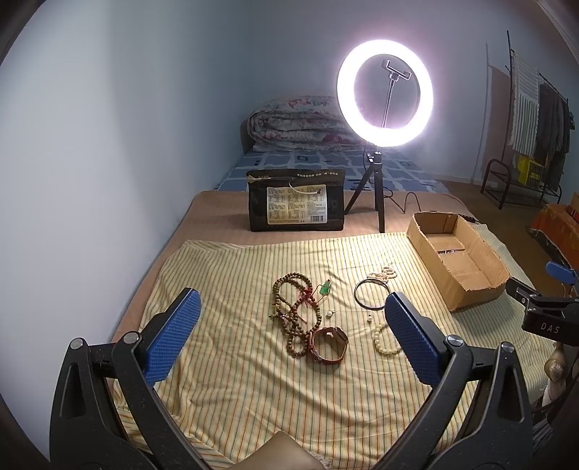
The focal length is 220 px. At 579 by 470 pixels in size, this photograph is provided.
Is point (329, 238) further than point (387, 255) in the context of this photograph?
Yes

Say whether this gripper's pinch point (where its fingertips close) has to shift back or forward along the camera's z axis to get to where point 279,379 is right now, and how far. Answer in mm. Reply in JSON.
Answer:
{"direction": "forward", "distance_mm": 124}

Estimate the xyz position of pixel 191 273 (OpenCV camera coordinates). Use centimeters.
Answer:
(-20.1, 9.1, 41.8)

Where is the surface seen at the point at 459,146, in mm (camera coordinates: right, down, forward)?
(1600, -772, 1556)

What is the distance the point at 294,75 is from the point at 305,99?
0.446 m

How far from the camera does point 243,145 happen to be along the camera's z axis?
125.5 centimetres

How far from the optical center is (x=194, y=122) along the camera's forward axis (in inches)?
25.12

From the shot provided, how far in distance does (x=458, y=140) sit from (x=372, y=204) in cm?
173.9

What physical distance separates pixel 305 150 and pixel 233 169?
0.444 meters

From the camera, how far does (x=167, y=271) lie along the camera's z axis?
417mm

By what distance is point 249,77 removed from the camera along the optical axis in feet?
4.220

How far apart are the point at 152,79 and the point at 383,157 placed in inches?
47.57

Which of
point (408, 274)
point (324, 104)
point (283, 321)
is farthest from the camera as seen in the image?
point (324, 104)

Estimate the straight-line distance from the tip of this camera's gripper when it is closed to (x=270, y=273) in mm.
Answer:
304

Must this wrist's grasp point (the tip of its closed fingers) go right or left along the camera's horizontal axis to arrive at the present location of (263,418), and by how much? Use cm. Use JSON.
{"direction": "left", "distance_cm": 3.3}

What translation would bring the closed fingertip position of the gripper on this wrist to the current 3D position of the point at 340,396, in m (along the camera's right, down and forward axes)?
(0.067, 0.188, 0.099)

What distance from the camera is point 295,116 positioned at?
113.7 cm

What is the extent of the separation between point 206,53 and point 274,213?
0.707m

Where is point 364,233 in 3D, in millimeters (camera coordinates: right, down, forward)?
(187, 13, 538)

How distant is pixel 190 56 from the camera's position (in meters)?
0.522

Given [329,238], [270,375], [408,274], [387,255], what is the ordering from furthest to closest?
1. [329,238]
2. [387,255]
3. [408,274]
4. [270,375]

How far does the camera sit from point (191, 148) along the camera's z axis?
64.2 centimetres

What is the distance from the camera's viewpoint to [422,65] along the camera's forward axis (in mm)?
343

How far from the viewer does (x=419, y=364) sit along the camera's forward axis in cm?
6.4

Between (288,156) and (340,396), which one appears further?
(288,156)

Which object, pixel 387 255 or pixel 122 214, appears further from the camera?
pixel 387 255

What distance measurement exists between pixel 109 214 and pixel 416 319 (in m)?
0.465
